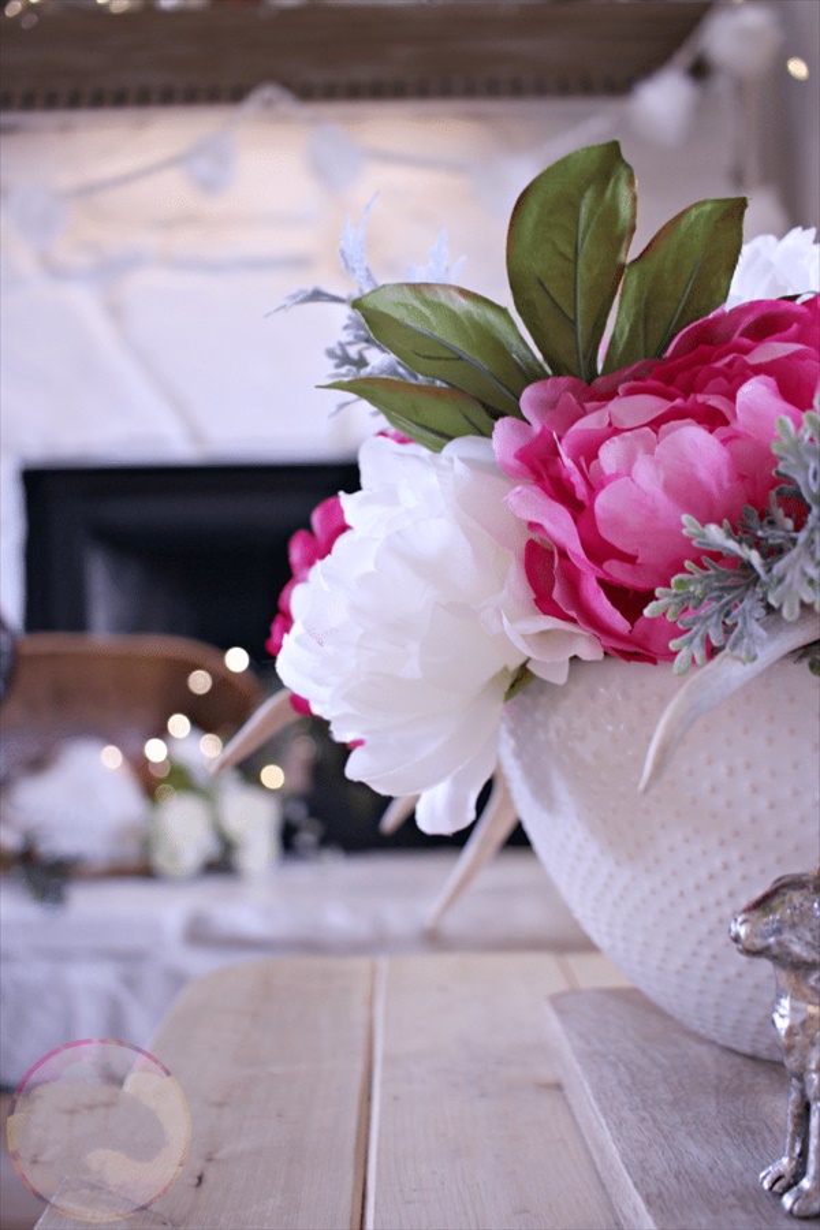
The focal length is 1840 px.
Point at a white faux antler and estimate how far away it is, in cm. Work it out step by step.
Pixel: (257, 730)
Opposite edges: (215, 772), (290, 697)
Apparent size = √((290 - 215)² + (772 - 697)²) = 106 px
Real size ≈ 4.4 cm
Depth = focal length · real size / apparent size = 1840 · 4.4 / 106 = 76.4 cm
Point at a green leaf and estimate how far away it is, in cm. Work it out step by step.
Pixel: (573, 253)
Opposite edges: (554, 373), (589, 146)
Apparent size = √((589 - 554)² + (373 - 146)²) = 230 px
Real size ≈ 7.9 cm
Depth = focal length · real size / apparent size = 1840 · 7.9 / 230 = 63.2 cm
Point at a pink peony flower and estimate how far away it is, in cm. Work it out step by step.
Pixel: (301, 566)
Opposite edges: (293, 705), (328, 498)
Apparent size = √((328 - 293)² + (705 - 498)²) = 210 px
Real size ≈ 8.1 cm
Depth = focal length · real size / apparent size = 1840 · 8.1 / 210 = 71.0 cm
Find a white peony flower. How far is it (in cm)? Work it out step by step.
Pixel: (424, 625)
Opposite edges: (421, 827), (432, 453)
Apparent size = √((432 - 421)² + (827 - 453)²) = 374 px
Real size ≈ 12.5 cm
Depth = focal length · real size / apparent size = 1840 · 12.5 / 374 = 61.5 cm
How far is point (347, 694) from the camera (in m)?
0.610
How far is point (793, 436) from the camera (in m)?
0.525
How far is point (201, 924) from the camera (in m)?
1.885
